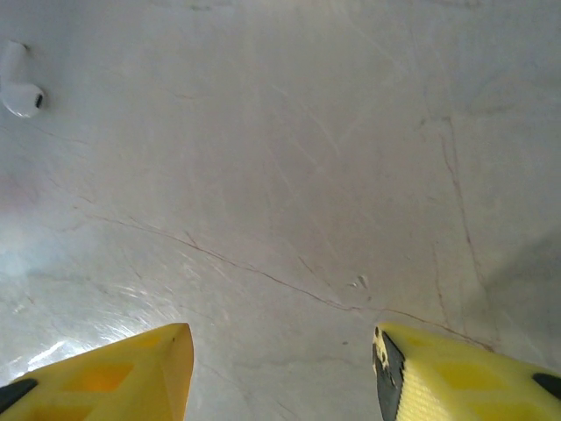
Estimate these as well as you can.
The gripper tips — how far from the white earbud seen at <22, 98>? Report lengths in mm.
Roughly 153 mm.
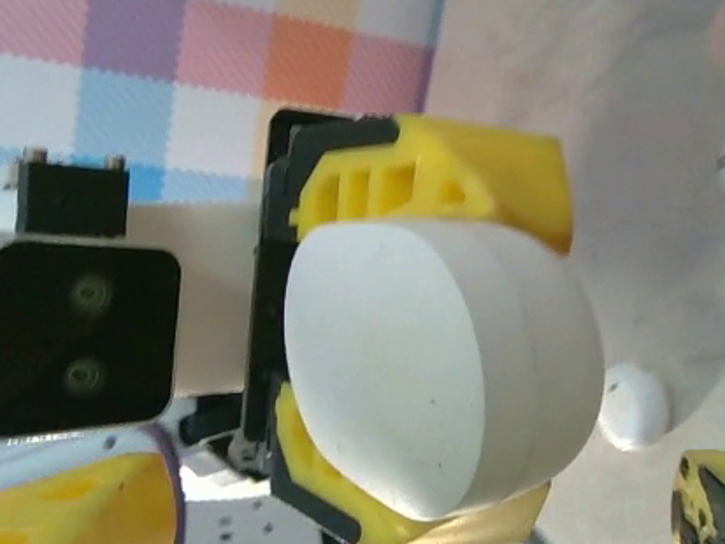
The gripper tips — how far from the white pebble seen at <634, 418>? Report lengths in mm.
Roughly 326 mm.
